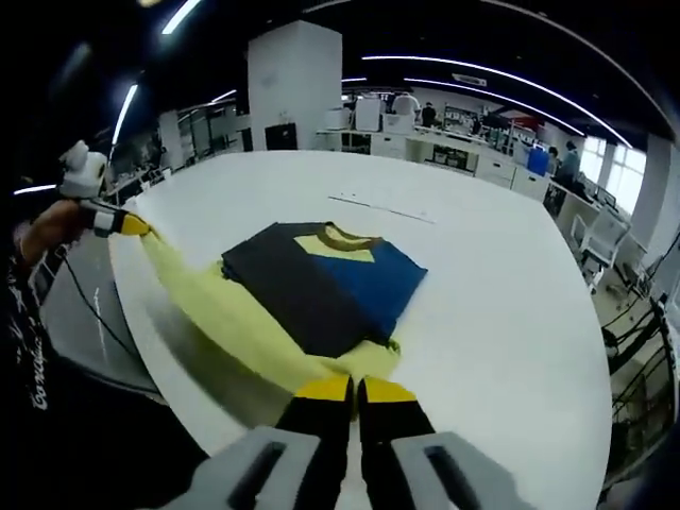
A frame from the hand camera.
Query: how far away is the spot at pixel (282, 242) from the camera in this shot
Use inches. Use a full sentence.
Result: Along the camera's viewing axis, the spot at pixel (282, 242) is 15.8 inches out.
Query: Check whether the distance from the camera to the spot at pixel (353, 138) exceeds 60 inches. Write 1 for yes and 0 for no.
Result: 1
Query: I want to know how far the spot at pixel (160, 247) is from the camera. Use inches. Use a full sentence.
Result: In camera coordinates, the spot at pixel (160, 247) has a depth of 8.6 inches.
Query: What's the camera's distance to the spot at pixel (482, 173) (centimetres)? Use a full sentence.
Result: The spot at pixel (482, 173) has a depth from the camera of 179.1 centimetres.
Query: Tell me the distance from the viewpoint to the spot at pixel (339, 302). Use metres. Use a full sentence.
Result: In this image, the depth of the spot at pixel (339, 302) is roughly 0.298 metres.
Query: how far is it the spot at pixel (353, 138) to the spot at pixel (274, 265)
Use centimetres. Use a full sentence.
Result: A string stretched from the spot at pixel (353, 138) to the spot at pixel (274, 265) would measure 288.4 centimetres.
